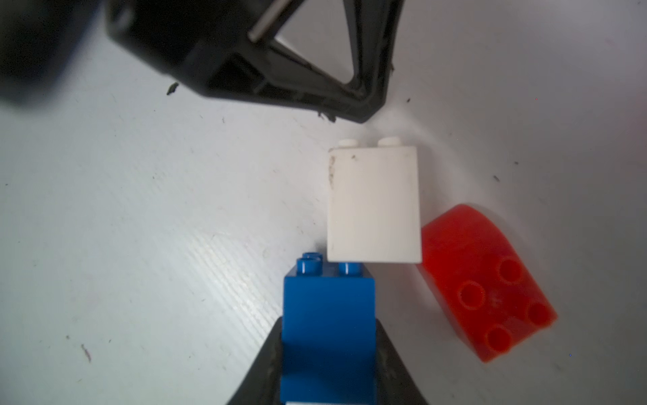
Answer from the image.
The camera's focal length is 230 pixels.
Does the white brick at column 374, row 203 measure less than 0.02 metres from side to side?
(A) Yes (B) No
(B) No
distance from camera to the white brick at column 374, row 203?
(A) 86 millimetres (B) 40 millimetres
(A) 86 millimetres
